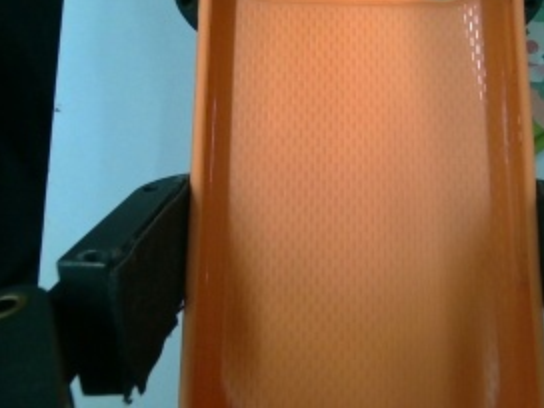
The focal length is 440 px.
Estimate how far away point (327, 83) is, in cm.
9.4
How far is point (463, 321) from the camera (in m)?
0.085
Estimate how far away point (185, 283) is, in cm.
7.9
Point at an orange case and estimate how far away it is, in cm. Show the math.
Location: (365, 287)
Edge pixels: (192, 167), (532, 167)
Span in the image = 532 - 192 = 340 px
Actual span ≈ 6.5 cm
Depth = focal length * actual span / span in the image = 440 * 6.5 / 340 = 8.4 cm
